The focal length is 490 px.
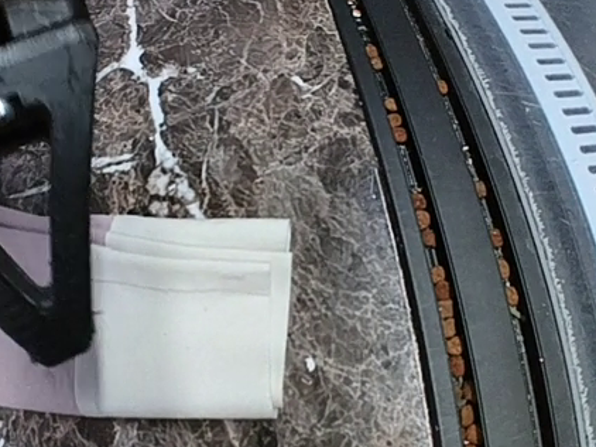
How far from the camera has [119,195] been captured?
20.9 centimetres

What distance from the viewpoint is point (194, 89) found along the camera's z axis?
0.232 metres

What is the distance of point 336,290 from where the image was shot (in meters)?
0.187

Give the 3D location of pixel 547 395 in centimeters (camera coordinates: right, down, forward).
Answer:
(9.9, 6.5, 16.5)

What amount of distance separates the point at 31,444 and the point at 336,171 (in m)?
0.175

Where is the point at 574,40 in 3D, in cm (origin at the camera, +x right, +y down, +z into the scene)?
(15.8, -10.4, 23.3)

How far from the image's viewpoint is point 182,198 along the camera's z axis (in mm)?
206

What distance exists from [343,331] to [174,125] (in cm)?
12.4

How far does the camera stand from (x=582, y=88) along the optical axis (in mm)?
219

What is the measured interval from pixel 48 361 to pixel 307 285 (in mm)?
103

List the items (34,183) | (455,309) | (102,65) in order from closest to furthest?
(455,309) < (34,183) < (102,65)

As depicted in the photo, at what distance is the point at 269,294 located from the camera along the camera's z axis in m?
0.186

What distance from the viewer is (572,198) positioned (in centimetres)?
19.4

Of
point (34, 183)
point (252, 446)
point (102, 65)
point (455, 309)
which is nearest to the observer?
point (252, 446)

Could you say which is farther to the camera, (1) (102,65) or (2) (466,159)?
(1) (102,65)

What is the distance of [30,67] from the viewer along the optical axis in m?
0.091

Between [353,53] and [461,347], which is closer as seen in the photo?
[461,347]

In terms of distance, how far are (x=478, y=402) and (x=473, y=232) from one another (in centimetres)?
6.9

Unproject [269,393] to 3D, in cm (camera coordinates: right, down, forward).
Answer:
(-1.0, 6.2, 17.0)

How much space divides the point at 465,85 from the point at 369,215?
8.8cm

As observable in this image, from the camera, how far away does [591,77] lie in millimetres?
222

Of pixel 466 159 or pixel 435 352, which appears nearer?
pixel 435 352

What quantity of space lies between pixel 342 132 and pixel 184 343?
0.375 feet
